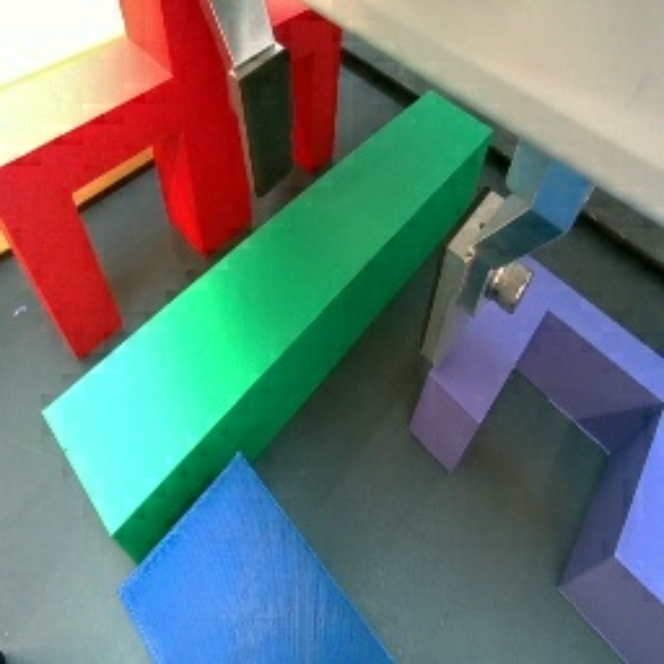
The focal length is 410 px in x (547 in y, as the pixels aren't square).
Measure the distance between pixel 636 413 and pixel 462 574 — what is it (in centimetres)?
7.7

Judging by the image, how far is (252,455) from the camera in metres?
0.144

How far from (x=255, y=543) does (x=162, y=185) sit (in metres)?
0.140

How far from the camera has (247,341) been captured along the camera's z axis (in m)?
0.127

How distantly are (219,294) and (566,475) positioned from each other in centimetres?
13.9

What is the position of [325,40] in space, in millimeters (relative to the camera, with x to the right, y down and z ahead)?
(0, -103, 189)

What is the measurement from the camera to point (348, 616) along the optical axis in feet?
0.304

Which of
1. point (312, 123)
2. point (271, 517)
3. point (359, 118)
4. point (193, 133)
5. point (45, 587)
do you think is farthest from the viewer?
point (359, 118)

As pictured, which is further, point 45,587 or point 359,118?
point 359,118

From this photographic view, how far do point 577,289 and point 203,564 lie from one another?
0.640 ft

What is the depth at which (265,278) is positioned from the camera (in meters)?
0.140

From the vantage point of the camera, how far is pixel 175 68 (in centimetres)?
13.9

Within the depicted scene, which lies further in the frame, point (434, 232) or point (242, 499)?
point (434, 232)

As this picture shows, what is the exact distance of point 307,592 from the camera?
3.72 inches

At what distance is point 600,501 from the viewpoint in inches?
5.57

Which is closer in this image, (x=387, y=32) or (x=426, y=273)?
(x=387, y=32)

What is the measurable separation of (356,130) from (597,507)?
19.1 cm

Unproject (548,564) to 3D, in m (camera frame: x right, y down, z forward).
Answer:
(0.077, 0.060, 0.138)

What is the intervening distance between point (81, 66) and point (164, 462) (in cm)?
10.9

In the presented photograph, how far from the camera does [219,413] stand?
0.115 m

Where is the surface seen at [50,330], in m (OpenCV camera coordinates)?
(-0.114, 0.000, 0.167)

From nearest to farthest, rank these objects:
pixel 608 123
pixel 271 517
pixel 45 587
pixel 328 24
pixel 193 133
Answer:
pixel 608 123
pixel 271 517
pixel 45 587
pixel 193 133
pixel 328 24

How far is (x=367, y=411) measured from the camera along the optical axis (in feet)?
0.526
